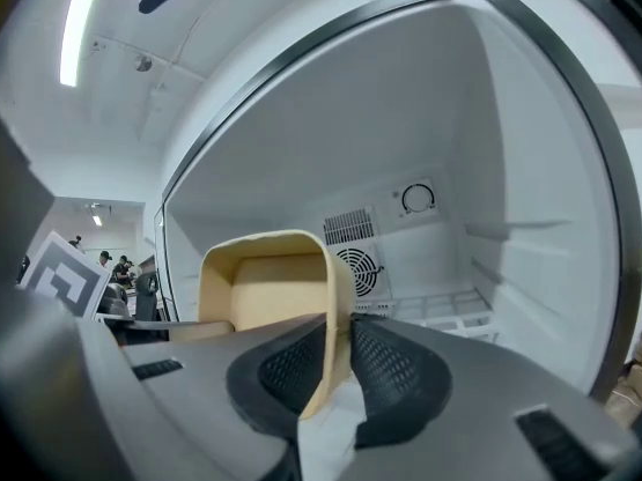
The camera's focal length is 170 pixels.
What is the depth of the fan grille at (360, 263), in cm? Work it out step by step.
Physical span ~ 7.2 cm
Edges: (354, 249), (372, 288)
Apparent span = sqrt((372 - 354)**2 + (288 - 249)**2) = 43 px
Depth = focal length * physical span / apparent span = 170 * 7.2 / 43 = 28.5 cm
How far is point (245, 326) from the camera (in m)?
0.148
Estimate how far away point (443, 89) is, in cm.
9.5
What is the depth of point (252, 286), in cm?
14.9
